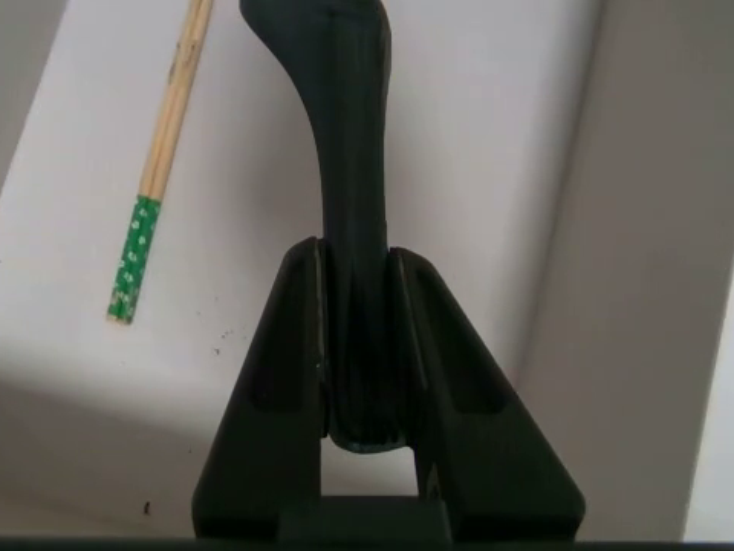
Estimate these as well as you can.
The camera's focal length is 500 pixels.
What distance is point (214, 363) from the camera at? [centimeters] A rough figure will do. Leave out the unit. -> 28
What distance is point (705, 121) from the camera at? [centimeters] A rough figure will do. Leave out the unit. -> 20
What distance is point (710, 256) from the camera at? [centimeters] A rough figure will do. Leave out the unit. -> 18
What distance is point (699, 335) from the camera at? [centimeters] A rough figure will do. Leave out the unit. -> 17
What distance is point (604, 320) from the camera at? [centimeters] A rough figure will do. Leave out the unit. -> 23
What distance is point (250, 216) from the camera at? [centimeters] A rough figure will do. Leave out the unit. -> 30
